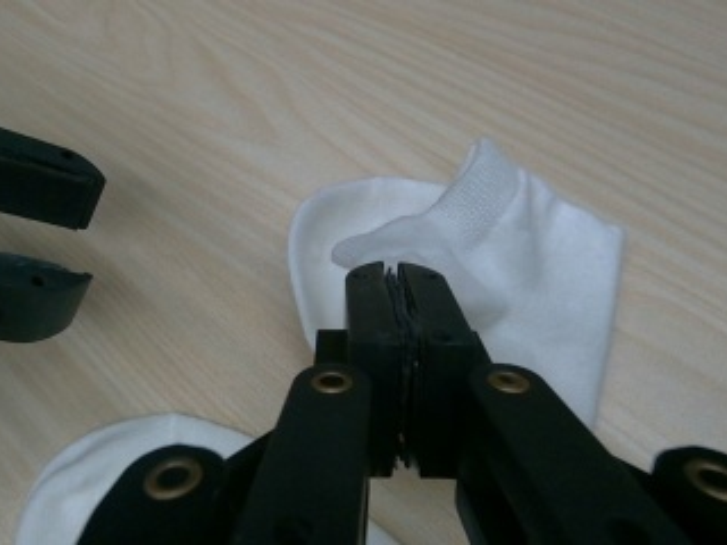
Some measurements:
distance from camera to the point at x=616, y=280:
16.0 cm
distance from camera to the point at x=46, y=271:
11.3 cm
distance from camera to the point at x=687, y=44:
20.9 cm
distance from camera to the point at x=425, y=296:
8.8 cm
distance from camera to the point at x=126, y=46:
21.5 cm
